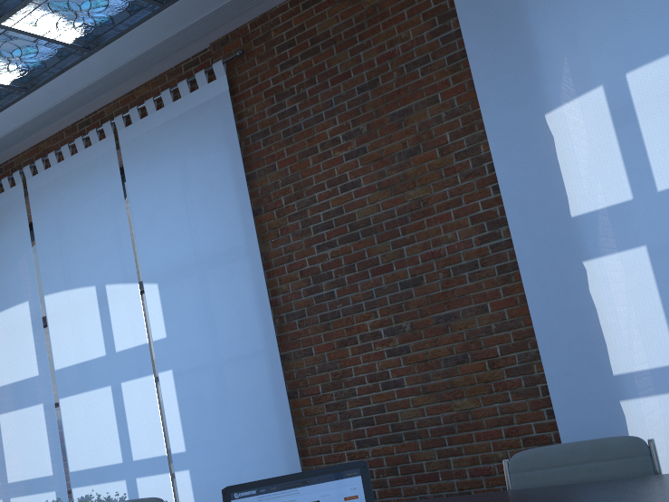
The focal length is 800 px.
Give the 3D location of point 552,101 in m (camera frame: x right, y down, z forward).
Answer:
(1.21, -0.83, 4.46)

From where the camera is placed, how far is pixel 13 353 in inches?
286

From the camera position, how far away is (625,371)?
165 inches

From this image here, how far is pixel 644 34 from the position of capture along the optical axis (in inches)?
165

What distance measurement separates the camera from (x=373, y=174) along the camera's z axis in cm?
520

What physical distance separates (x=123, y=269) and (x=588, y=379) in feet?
12.4

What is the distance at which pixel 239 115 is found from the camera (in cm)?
587

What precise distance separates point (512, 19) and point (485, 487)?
8.91ft

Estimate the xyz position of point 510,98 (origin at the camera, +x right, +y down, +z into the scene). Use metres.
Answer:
(1.00, -0.87, 4.60)

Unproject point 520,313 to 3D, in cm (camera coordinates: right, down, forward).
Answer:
(107, 36, 461)

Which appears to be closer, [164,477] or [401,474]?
[401,474]

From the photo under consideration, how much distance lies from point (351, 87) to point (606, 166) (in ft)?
5.93

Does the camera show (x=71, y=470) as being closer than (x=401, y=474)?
No

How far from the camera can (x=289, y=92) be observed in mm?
5614

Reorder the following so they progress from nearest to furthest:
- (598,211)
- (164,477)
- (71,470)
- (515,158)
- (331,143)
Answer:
(598,211), (515,158), (331,143), (164,477), (71,470)

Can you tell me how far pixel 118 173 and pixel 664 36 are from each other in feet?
13.8

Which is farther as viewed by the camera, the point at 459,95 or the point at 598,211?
the point at 459,95

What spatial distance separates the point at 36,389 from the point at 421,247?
3.97 meters

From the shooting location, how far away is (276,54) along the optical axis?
5690 mm

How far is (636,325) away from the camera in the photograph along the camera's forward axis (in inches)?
164

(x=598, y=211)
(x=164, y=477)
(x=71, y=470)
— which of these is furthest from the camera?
(x=71, y=470)

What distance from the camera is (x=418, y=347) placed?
4.98 metres

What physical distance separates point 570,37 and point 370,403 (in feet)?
8.24
